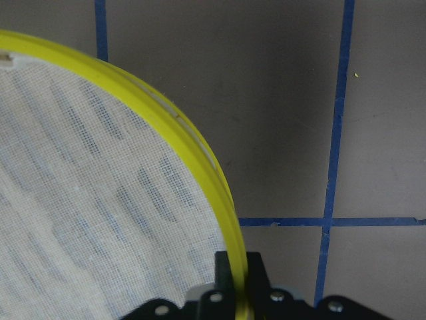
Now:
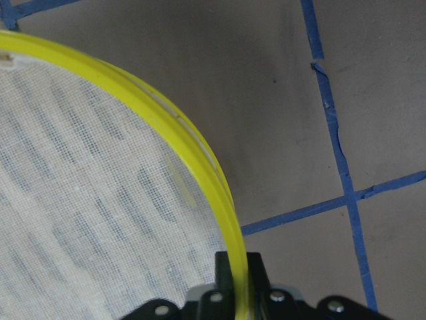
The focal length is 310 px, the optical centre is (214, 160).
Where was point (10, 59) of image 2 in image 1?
moved
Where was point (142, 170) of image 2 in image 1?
moved
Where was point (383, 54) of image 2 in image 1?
hidden
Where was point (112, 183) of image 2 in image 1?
moved
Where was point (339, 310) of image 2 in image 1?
on the gripper
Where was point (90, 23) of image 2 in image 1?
out of view
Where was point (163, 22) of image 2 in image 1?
out of view
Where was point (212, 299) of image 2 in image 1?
on the gripper
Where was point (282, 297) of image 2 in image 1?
on the gripper
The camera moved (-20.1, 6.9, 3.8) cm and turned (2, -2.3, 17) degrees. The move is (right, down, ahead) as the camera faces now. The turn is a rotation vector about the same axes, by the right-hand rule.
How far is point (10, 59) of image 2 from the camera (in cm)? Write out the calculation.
Match in image 1: it moved, so can't triangulate
Depth ~ 13.7 cm
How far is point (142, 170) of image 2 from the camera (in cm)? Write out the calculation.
Match in image 1: it moved, so can't triangulate
Depth ~ 16.2 cm
